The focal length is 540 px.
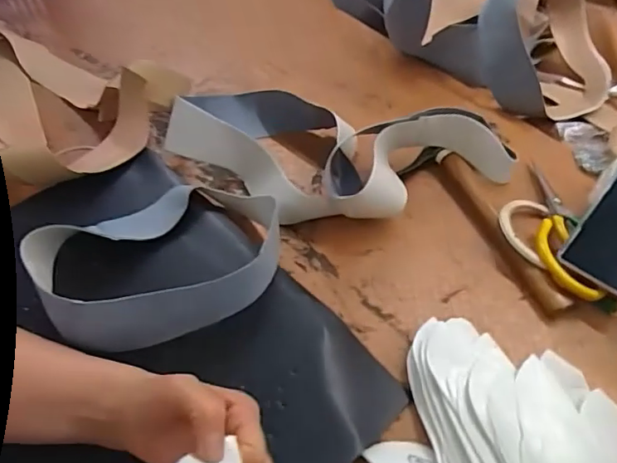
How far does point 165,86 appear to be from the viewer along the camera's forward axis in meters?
0.617

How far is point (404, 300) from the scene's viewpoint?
1.695 ft

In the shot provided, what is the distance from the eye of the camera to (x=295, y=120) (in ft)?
2.145

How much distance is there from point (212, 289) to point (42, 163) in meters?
0.241

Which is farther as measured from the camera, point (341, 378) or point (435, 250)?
point (435, 250)

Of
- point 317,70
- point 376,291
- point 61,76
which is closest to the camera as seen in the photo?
point 376,291

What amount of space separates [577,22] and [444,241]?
42.2 cm

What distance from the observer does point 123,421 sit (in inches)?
14.95

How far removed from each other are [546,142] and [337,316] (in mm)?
390

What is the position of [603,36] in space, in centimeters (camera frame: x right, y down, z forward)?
(44.1, -29.1, 80.1)

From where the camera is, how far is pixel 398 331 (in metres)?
0.498

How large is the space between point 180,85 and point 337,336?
0.347 m

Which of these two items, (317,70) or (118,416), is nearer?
(118,416)

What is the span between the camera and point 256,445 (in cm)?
34.5

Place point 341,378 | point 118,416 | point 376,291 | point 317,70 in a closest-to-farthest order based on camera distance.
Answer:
point 118,416, point 341,378, point 376,291, point 317,70

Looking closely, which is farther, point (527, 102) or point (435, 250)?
point (527, 102)

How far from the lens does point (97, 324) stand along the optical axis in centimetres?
41.8

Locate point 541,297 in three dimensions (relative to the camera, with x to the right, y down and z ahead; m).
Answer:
(0.223, 0.063, 0.512)

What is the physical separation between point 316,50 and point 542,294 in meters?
0.486

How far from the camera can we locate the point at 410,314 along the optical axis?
508mm

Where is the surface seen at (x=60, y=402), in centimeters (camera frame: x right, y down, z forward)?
(-17.6, 12.1, 38.2)

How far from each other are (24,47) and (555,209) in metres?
0.705

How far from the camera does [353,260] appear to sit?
0.546 meters
